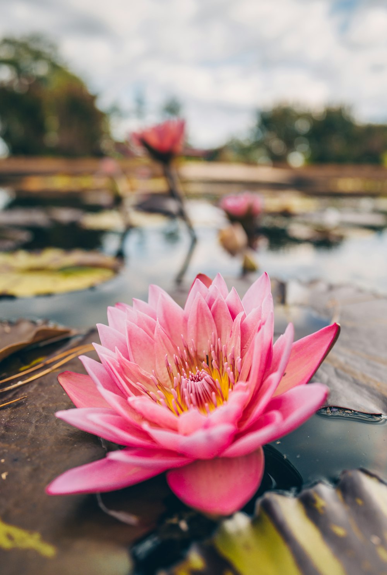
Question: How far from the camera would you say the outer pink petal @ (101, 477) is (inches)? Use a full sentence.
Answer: The range from the camera to the outer pink petal @ (101, 477) is 6in.

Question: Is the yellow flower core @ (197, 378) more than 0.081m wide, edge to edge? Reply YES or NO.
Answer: NO

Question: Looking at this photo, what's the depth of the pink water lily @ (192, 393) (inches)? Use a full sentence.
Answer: Along the camera's viewing axis, the pink water lily @ (192, 393) is 7in out.

